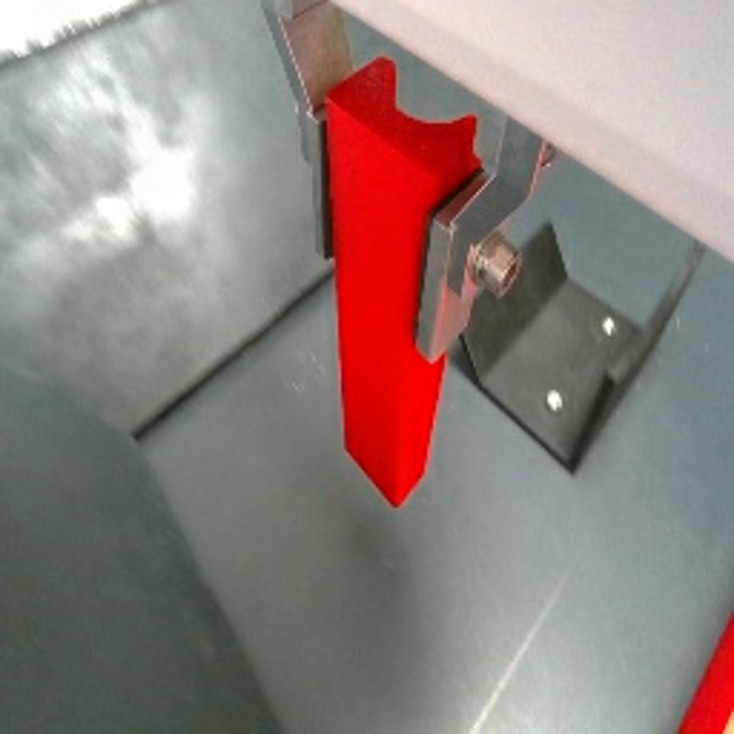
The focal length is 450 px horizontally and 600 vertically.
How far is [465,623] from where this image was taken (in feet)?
0.829

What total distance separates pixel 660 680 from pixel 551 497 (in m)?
0.088

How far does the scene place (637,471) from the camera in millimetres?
293

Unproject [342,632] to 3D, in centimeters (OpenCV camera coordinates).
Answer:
(-0.9, 11.2, 25.4)

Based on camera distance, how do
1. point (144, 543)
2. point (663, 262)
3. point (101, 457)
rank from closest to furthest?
point (144, 543) < point (101, 457) < point (663, 262)

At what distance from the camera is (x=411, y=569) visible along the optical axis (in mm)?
270

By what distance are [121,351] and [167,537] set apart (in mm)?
111

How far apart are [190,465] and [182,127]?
0.193 meters

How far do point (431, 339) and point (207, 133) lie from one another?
11.22 inches

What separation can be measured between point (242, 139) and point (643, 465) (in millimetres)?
345

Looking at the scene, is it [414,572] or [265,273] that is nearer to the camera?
[414,572]

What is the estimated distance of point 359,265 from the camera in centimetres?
15.4

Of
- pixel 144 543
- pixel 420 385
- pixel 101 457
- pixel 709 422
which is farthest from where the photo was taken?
pixel 709 422

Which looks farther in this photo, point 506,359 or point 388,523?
point 506,359

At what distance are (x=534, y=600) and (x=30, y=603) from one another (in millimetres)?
253

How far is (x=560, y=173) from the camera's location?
0.461 metres

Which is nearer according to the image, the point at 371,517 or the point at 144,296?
the point at 371,517

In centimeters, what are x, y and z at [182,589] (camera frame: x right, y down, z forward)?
(-9.8, 9.2, 24.9)

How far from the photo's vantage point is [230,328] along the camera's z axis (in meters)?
0.351

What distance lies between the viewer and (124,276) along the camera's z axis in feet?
1.047

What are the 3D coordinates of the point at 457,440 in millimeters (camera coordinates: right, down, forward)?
(69, 36, 312)

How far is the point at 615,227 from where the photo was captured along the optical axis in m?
0.413

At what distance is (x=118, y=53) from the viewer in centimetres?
32.6
